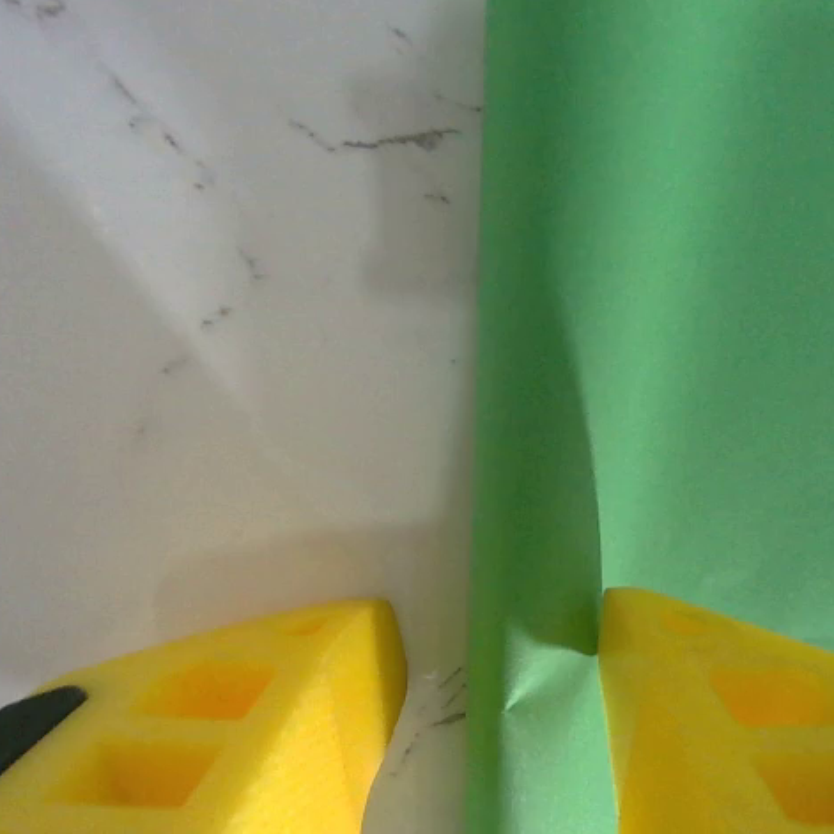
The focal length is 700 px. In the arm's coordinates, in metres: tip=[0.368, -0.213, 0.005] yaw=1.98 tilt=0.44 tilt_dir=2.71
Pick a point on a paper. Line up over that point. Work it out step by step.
Paper: at (764, 197)
Going straight down, the gripper lands at: (488, 622)
Offset right in the picture ≈ 0.038 m
Offset up in the picture ≈ 0.057 m
Picture right, in the arm's axes = (cos(yaw), sin(yaw)) = (cos(1.98), sin(1.98)) = (-0.398, 0.917)
Picture up, in the arm's axes = (-sin(yaw), cos(yaw)) = (-0.917, -0.398)
Move = offset right × picture right + offset up × picture up = 0.038 × (-0.398, 0.917) + 0.057 × (-0.917, -0.398) = (-0.067, 0.012) m
Goal = tip + move = (0.368, -0.213) + (-0.067, 0.012) = (0.301, -0.201) m
Distance to move = √((-0.067)² + 0.012²) = 0.068 m
Lined up before the move (within 0.02 m)? 0.068 ≥ 0.02, so no
